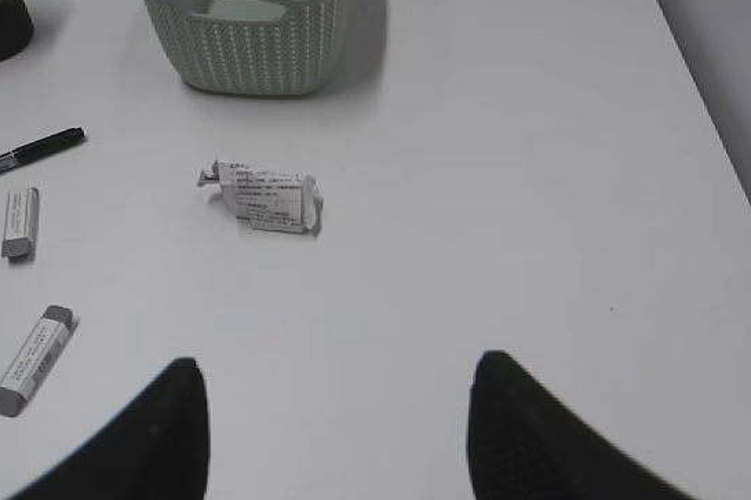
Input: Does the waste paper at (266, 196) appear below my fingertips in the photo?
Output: no
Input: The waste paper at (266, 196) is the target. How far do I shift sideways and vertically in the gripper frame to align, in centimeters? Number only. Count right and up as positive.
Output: -4.2, -6.2
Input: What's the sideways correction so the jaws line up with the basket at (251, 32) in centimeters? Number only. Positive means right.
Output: -5.5
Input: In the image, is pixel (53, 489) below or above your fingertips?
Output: below
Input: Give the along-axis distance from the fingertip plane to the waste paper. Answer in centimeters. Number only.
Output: 30.6
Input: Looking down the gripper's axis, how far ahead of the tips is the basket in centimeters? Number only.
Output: 39.5
